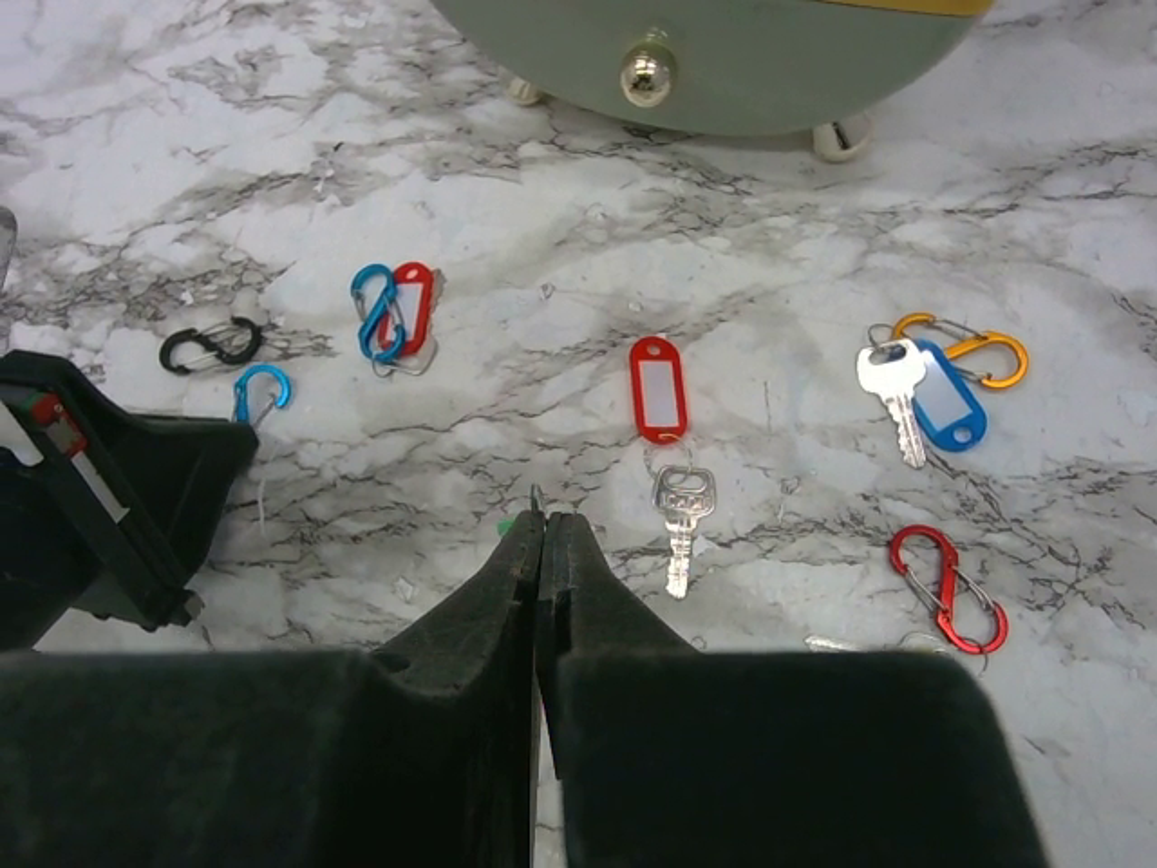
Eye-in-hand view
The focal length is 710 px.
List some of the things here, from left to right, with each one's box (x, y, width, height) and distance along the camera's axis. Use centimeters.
black carabiner: [159, 316, 103, 60]; 33.9 cm
blue carabiner: [351, 264, 56, 99]; 32.6 cm
red key tag: [376, 262, 65, 96]; 33.3 cm
green metal container: [434, 0, 557, 136]; 27.1 cm
red key tag: [629, 336, 58, 109]; 30.0 cm
silver key: [653, 467, 63, 132]; 28.8 cm
silver key: [857, 340, 69, 128]; 28.7 cm
red carabiner: [889, 524, 120, 131]; 25.5 cm
orange carabiner: [891, 313, 138, 76]; 28.3 cm
blue key tag: [913, 340, 74, 112]; 27.7 cm

